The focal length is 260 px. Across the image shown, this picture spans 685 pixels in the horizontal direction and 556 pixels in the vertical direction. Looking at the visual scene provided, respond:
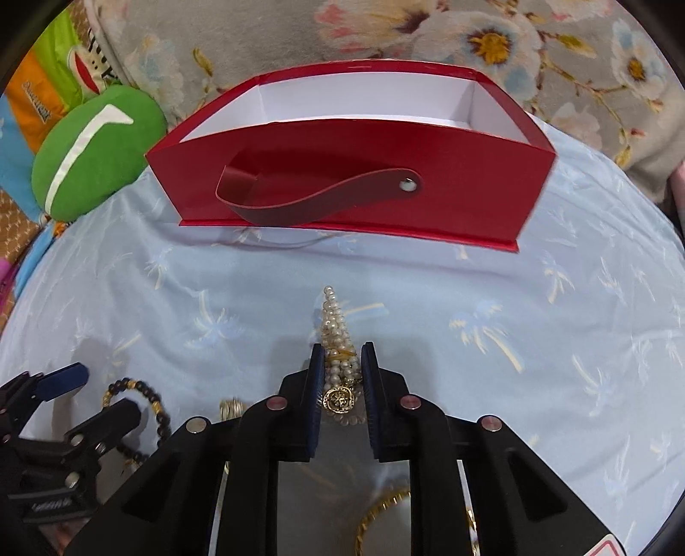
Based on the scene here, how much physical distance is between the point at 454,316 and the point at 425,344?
27 mm

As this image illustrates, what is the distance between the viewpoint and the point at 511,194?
0.14m

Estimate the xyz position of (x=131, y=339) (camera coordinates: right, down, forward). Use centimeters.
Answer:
(-16.1, 3.9, 15.1)

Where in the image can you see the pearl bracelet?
[334,325]

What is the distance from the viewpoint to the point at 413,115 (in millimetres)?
312

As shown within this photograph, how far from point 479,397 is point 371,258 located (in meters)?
0.11

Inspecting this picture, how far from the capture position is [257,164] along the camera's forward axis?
167 mm

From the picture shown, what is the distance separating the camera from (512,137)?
0.566 ft

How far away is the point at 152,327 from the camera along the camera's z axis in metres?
0.16

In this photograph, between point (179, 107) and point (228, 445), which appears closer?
point (228, 445)

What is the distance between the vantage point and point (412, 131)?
127 mm

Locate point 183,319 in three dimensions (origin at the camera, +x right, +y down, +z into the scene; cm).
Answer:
(-11.2, 2.2, 16.0)

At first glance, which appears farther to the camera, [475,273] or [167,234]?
[167,234]

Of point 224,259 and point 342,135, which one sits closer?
point 342,135

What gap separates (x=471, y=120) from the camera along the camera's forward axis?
0.935ft

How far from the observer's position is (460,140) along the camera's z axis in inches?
4.87

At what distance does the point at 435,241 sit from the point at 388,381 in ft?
0.45

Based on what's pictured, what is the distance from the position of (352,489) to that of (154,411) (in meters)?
0.12
